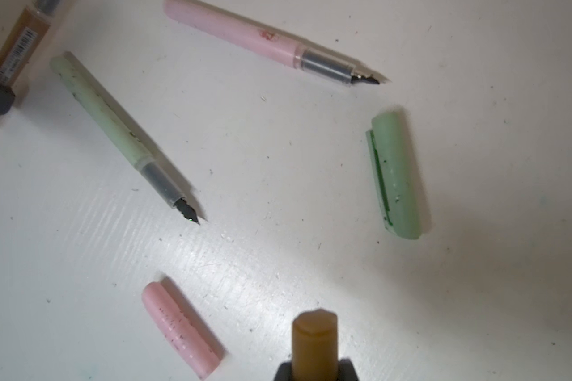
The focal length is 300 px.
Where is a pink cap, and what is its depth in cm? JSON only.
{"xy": [182, 335], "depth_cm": 16.3}
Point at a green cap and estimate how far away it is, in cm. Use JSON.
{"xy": [391, 167], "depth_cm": 14.3}
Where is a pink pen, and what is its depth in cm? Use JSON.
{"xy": [263, 41], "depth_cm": 14.9}
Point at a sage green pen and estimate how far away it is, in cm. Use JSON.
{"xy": [78, 80], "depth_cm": 17.0}
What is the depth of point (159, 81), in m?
0.171
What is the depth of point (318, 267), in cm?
16.1
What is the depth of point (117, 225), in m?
0.179
